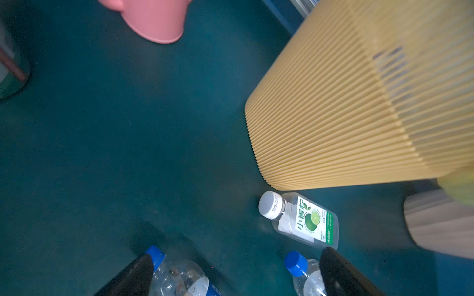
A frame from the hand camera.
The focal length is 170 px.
Side of the bottle at <302, 220> with respect to the end effector: left or right?
Answer:
right
How should the jaws travel relative to themselves to get to the pink watering can? No need to be exact.
Answer:
left by 0.11 m, up by 0.15 m, forward by 0.24 m
By how much should the gripper move forward to bring its tips level with the bottle at <302, 220>? No need to be exact.
Answer:
about 0.13 m
